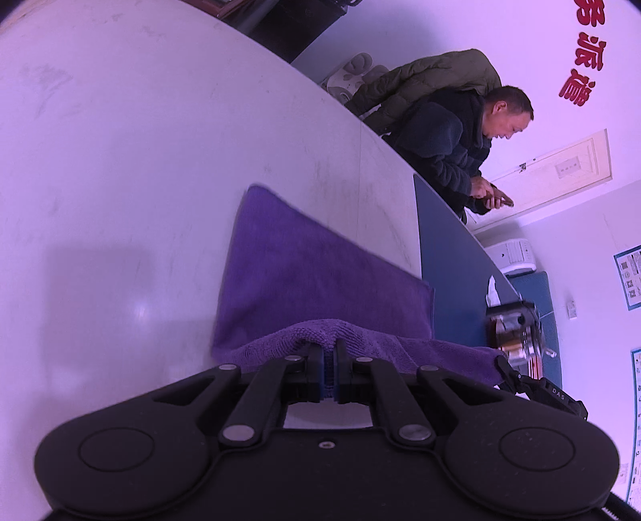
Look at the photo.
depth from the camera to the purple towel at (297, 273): 288 mm
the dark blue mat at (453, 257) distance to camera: 604 mm
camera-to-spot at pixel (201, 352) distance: 209 mm
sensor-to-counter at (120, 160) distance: 196 mm
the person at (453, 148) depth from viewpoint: 914 mm
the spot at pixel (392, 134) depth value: 1029 mm
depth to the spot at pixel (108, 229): 181 mm
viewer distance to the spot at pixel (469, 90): 899 mm
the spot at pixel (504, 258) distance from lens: 2618 mm
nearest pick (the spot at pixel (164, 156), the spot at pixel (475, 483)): the spot at pixel (475, 483)
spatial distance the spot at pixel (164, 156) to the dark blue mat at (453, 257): 566 mm
